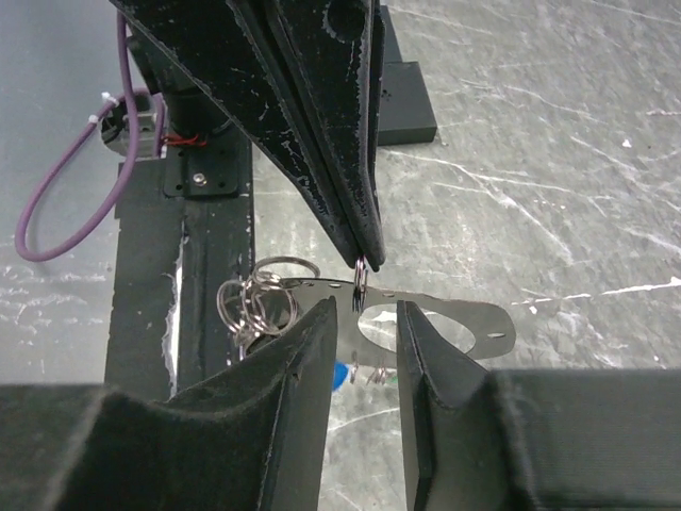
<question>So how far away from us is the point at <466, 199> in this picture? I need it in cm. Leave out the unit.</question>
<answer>47.5</answer>
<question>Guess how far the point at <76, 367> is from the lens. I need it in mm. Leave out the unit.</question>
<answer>391</answer>
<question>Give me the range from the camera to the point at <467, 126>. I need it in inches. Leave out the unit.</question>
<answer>20.4</answer>
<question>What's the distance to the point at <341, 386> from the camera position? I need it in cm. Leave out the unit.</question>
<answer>38.8</answer>
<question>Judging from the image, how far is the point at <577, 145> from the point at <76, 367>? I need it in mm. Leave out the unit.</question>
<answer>548</answer>
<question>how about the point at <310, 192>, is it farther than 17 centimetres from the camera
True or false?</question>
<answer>False.</answer>
